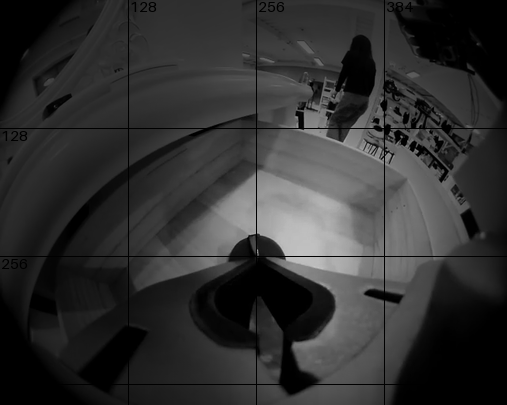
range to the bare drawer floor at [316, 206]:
6 inches
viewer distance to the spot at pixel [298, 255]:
5 inches
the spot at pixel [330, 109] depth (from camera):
103 inches
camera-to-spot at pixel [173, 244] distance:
5 inches
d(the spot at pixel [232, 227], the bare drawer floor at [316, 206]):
5 inches
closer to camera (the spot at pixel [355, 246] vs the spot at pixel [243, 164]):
the spot at pixel [355, 246]
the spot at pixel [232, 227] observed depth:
6 inches
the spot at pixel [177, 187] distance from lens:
5 inches
